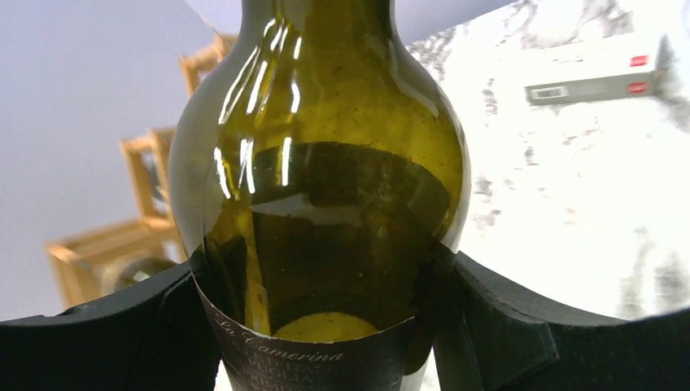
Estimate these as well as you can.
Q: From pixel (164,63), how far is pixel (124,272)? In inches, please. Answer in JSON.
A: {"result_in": 18.5}
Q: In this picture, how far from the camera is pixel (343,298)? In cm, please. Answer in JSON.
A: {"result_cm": 6.9}
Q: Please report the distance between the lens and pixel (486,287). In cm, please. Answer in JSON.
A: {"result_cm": 9.0}
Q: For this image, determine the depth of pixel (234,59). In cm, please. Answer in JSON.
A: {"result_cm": 6.6}
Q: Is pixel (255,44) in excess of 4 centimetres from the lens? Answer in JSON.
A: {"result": true}
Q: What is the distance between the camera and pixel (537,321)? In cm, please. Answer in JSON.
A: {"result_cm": 6.2}
